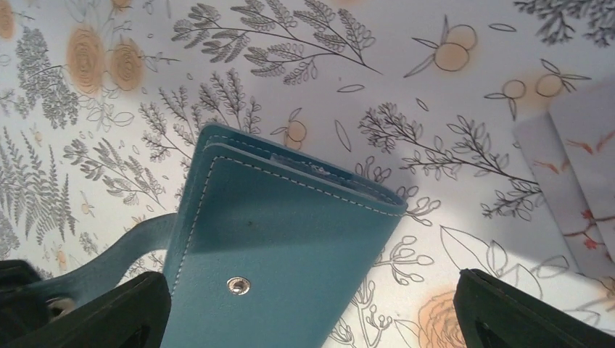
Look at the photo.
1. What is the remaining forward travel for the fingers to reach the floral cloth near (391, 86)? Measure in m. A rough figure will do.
Approx. 0.05 m.
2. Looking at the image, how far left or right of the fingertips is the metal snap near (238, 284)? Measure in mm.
29 mm to the left or so.
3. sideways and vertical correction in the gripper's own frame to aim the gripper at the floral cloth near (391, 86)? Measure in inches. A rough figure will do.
It's 1 in to the right and 2 in up.
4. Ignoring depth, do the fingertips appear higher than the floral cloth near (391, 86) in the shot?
No.
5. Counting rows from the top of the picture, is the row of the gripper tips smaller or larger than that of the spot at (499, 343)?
The row number is smaller for the gripper tips.
